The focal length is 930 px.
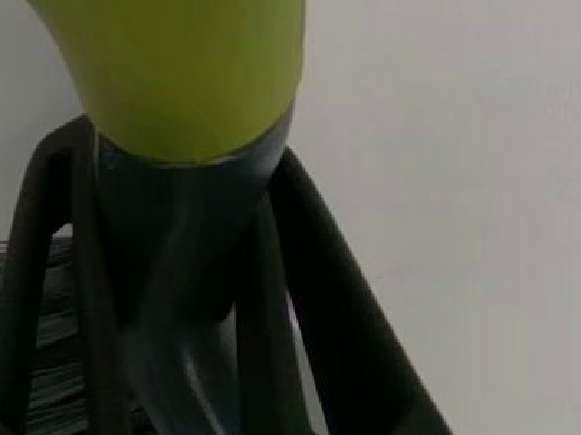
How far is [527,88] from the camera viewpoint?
186mm

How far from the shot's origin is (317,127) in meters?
0.193

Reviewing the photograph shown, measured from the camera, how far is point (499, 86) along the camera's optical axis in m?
0.186

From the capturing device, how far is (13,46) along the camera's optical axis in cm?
18.8

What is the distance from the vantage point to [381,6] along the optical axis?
180 mm

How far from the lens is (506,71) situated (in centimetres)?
18.5

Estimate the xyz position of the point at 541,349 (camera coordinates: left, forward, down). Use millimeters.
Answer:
(-52, 215, 28)

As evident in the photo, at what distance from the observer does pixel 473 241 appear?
0.203 metres

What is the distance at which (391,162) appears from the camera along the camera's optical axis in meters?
0.195

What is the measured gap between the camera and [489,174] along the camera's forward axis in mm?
195
